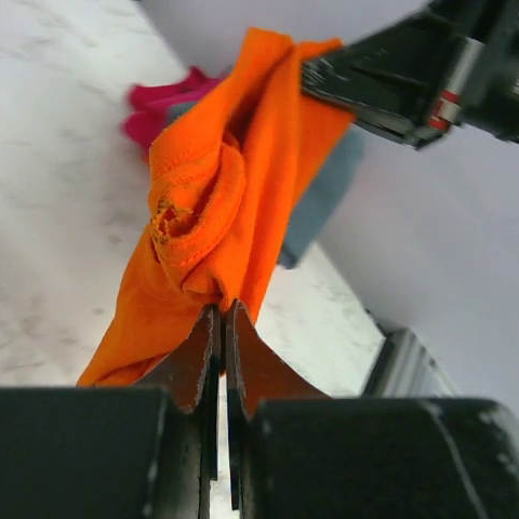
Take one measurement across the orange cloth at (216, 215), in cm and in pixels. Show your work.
Actual size ≈ 5.5 cm
Edge pixels: (151, 184), (280, 247)
Size in the image = √((280 − 151)² + (247 − 184)²) = 144 px
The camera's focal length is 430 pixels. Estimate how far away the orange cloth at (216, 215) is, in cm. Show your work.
Distance from the camera = focal length × actual size ÷ size in the image = 430 × 5.5 ÷ 144 = 16.4 cm
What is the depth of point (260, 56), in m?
0.21
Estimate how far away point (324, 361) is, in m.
0.56
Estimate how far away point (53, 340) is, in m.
0.36
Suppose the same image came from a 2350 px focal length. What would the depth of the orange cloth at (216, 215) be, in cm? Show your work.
Distance from the camera = focal length × actual size ÷ size in the image = 2350 × 5.5 ÷ 144 = 89.8 cm
